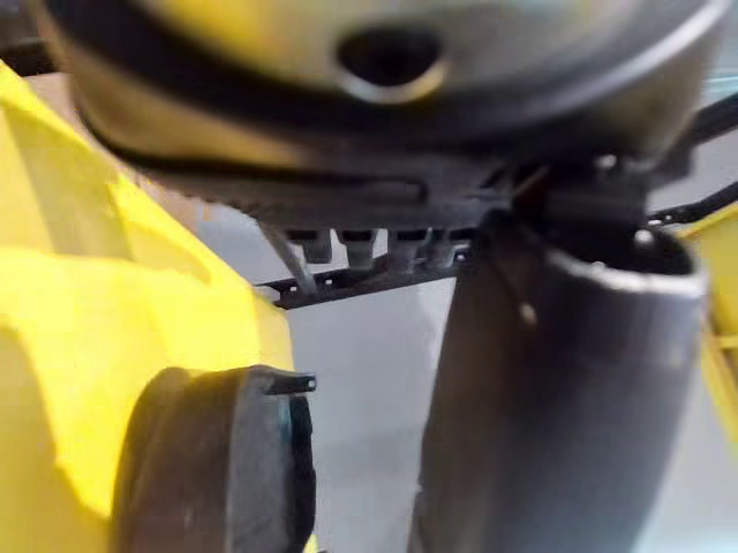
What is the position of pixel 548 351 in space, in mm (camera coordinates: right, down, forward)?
(21, 7, 44)

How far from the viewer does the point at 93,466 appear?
10.9 cm

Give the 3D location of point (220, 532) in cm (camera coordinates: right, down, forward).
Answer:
(-5.8, 8.3, 12.2)

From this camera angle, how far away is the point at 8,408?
0.08 m

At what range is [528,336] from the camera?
0.05 metres

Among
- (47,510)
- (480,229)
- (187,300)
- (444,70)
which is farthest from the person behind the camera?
(187,300)

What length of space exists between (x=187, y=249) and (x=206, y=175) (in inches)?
7.40

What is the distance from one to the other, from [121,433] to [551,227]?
155mm

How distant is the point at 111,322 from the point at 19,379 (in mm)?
43

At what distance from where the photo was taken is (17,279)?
9.5 centimetres

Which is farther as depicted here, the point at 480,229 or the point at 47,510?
the point at 47,510

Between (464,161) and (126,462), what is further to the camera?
(126,462)

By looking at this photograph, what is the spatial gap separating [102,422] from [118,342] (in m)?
0.03

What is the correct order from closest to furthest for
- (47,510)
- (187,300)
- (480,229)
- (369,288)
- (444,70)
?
(444,70) → (480,229) → (47,510) → (187,300) → (369,288)

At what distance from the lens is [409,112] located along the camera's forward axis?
0.04 metres

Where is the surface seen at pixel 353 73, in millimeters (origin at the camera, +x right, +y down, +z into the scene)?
(-4, -25, 39)

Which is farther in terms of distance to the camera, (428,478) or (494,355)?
(428,478)

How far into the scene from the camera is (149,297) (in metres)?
0.16

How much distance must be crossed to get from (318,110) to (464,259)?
3.8 cm

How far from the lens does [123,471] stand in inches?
4.91

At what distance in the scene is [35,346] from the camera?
0.314ft

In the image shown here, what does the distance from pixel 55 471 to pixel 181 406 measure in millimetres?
67

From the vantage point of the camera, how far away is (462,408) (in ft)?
0.20
